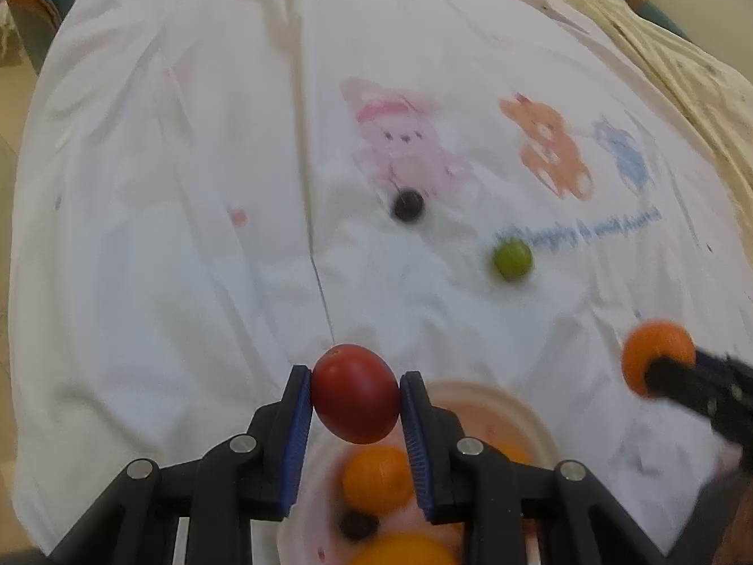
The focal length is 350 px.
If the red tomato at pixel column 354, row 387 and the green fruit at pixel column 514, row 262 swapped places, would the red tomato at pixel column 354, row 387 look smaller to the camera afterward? yes
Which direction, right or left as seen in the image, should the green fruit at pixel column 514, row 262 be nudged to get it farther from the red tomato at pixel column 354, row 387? right
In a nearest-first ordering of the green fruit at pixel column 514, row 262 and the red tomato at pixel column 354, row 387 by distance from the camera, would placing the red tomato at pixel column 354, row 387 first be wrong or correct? correct
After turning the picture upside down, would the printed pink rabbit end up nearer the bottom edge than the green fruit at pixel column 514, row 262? yes
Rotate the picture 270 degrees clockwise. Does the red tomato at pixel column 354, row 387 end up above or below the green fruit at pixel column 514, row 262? below
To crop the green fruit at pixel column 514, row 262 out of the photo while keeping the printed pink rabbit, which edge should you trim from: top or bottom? bottom
